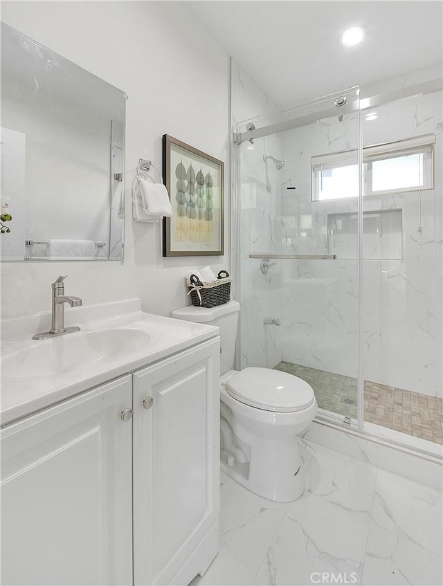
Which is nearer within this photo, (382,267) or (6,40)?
(6,40)

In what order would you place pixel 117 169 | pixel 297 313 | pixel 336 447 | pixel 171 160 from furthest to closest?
pixel 297 313, pixel 336 447, pixel 171 160, pixel 117 169

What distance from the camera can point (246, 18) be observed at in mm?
1675

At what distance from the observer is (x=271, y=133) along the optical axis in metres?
1.98

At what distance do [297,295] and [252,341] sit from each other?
0.47m

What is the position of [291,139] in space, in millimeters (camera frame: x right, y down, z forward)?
(472, -1032, 1982)

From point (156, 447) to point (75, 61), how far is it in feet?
4.51

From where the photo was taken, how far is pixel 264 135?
200cm

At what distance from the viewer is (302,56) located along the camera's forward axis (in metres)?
2.00

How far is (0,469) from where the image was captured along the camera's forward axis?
1.66ft

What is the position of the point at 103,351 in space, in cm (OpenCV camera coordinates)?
(-42, 21, 105)

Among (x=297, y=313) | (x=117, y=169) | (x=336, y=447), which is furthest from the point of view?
(x=297, y=313)

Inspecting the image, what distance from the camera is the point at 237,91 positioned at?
81.2 inches

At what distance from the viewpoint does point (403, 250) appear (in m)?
2.24

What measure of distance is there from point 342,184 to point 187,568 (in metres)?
2.00

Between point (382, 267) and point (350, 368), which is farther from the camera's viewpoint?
point (382, 267)

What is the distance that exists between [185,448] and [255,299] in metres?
1.37

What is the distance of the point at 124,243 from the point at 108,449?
0.86 meters

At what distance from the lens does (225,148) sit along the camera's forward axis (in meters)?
1.96

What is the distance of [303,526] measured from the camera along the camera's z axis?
126 cm

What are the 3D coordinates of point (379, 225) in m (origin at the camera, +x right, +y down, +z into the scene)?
(1.25, -0.54, 2.33)

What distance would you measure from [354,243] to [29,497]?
1826 mm

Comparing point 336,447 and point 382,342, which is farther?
point 382,342
